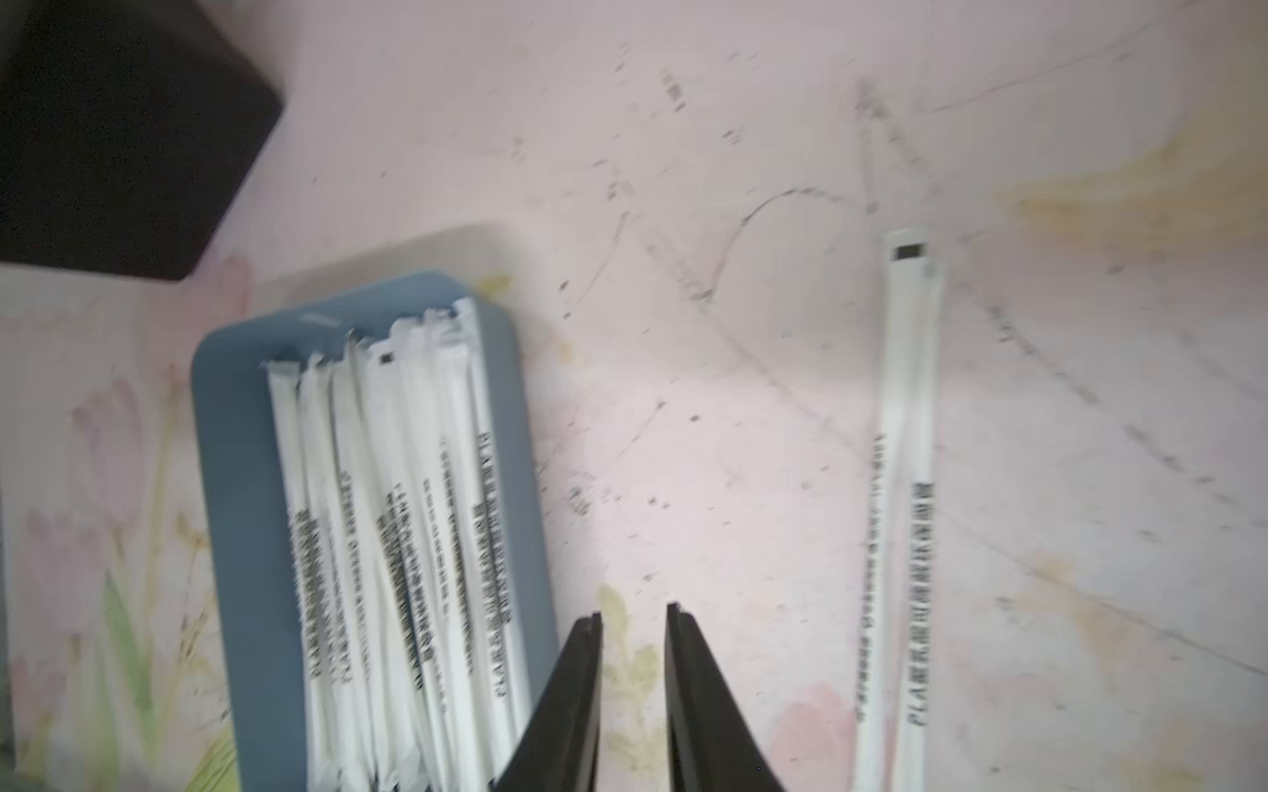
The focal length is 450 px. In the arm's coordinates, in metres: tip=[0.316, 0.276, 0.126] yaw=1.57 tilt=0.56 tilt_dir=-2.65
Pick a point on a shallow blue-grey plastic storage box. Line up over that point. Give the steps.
Shallow blue-grey plastic storage box: pixel (301, 331)
Going straight down, the gripper lands at: (699, 514)
Offset right in the picture ≈ -0.223 m
Offset up in the picture ≈ 0.083 m
Picture right, in the arm's axes = (cos(yaw), sin(yaw)) = (cos(1.57), sin(1.57)) = (0.001, 1.000)
Picture up, in the arm's axes = (-sin(yaw), cos(yaw)) = (-1.000, 0.001)
Move = offset right × picture right + offset up × picture up = -0.223 × (0.001, 1.000) + 0.083 × (-1.000, 0.001) = (-0.083, -0.223) m
Target = tip + move = (0.316, 0.276) + (-0.083, -0.223) = (0.233, 0.053) m
Distance to move = √((-0.083)² + (-0.223)²) = 0.238 m
Lined up before moving (within 0.02 m)? 0.238 ≥ 0.02, so no
